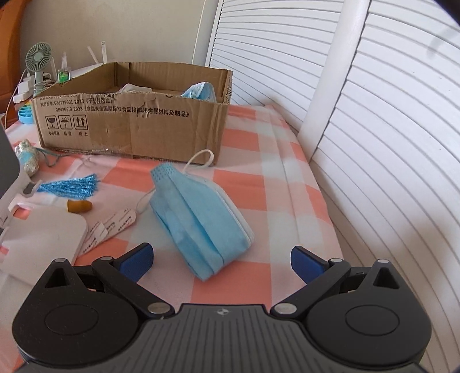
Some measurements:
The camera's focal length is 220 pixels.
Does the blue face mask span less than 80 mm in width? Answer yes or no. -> yes
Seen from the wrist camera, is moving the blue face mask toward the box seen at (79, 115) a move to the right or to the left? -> left
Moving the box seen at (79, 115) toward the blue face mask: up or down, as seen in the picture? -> down
